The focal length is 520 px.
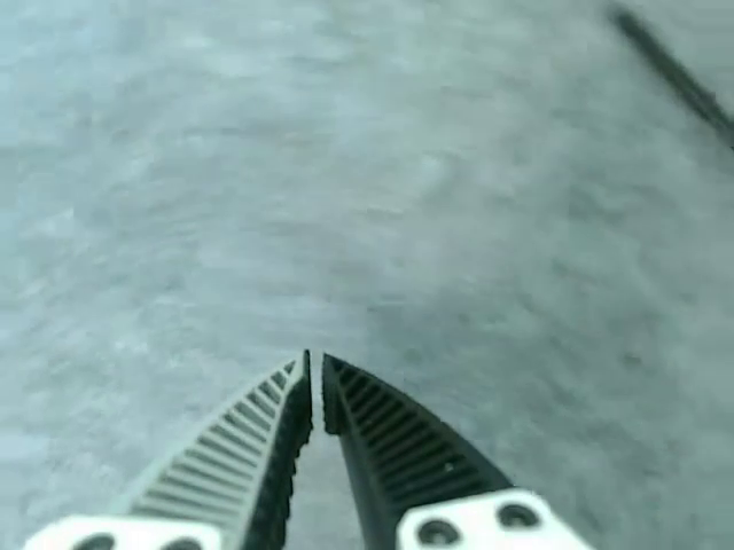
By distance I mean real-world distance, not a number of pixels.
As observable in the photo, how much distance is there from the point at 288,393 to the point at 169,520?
36 mm

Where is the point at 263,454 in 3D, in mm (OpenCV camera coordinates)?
(-16, 31, 89)

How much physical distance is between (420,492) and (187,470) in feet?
0.12

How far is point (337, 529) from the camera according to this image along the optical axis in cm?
16.1

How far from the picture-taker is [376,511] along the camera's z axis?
0.263 ft

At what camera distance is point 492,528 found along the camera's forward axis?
0.07 m

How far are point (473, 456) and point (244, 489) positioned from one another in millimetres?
38

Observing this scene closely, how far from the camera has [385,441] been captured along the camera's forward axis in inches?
3.63

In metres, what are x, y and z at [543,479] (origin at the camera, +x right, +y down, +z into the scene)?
(0.060, 0.067, 0.169)

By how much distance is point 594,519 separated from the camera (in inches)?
6.67

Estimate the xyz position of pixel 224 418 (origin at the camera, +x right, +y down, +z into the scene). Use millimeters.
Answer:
(-25, 28, 97)

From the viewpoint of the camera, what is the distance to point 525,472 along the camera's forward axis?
168 millimetres

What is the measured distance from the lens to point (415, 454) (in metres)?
0.09

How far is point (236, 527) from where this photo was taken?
0.247 feet

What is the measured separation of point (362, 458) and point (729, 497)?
149mm

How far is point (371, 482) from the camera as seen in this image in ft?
0.27
